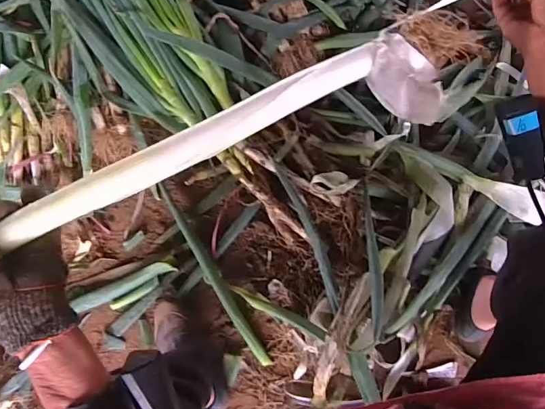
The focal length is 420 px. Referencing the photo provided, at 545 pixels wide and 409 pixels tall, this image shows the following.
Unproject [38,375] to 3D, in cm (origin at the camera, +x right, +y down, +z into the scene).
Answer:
(-16.6, 13.0, 25.2)

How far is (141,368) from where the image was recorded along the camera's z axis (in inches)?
11.12

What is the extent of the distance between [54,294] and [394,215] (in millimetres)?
607

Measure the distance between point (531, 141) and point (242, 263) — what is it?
1.887ft

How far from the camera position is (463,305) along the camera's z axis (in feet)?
2.237

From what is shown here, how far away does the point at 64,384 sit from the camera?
0.254m

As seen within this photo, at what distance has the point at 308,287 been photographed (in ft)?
2.411

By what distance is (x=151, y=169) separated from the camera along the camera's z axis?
28.6 cm

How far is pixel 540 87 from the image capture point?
11.48 inches

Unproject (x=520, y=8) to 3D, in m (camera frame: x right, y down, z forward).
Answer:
(0.257, -0.185, 0.329)

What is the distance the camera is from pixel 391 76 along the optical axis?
0.993ft

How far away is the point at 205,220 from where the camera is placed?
2.624 feet

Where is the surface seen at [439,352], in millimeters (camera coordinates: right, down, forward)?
(310, 268, 682)

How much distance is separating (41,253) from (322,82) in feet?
0.808

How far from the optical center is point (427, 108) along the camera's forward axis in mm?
396
